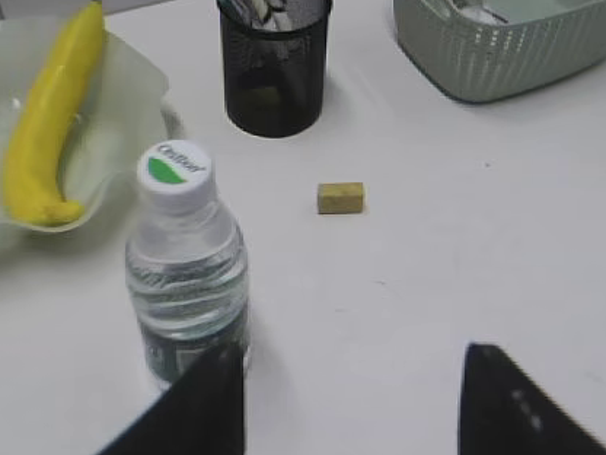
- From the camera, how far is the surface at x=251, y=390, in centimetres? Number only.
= 42.2
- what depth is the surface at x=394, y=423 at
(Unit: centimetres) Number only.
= 41.1
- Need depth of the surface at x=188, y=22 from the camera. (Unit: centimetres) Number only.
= 63.8
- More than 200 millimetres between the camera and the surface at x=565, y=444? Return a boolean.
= false
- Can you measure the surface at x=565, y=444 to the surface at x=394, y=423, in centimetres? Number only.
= 33.7
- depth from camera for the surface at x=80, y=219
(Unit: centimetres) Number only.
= 44.6
